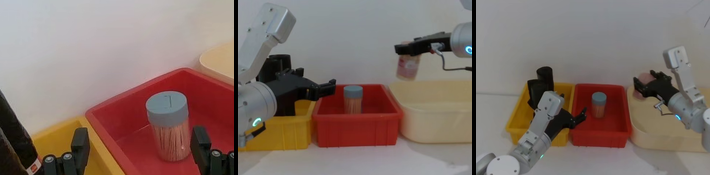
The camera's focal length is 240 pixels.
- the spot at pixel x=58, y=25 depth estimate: 310 millimeters
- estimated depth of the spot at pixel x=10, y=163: 156 millimeters
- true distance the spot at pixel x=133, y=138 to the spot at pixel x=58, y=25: 187 millimeters
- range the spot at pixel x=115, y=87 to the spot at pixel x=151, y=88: 54 millimeters
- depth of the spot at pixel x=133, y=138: 355 millimeters
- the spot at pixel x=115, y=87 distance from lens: 365 millimeters
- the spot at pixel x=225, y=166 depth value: 136 millimeters
